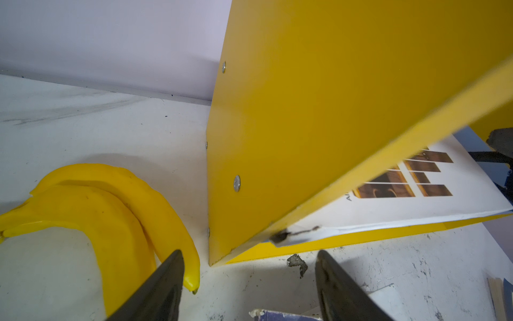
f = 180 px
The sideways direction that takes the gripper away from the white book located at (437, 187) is left.
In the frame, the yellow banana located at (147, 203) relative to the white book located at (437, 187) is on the left.
